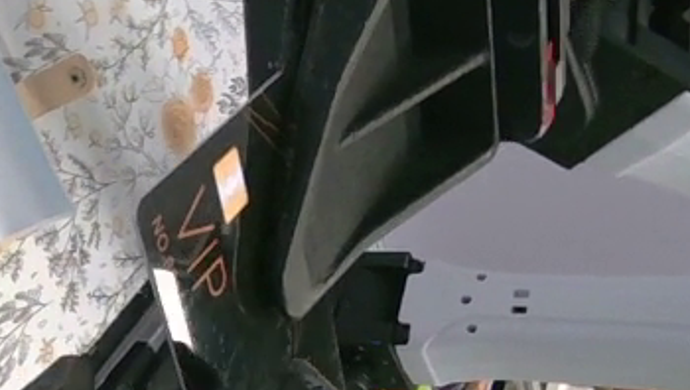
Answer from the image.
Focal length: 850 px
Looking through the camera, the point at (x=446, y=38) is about 19.9 centimetres away.
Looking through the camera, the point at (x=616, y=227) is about 82.8 centimetres away.
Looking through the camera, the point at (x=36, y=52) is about 44.6 centimetres away.
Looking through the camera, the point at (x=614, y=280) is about 48.2 centimetres away.
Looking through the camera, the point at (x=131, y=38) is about 52.6 centimetres away.
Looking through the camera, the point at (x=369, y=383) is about 52.2 centimetres away.
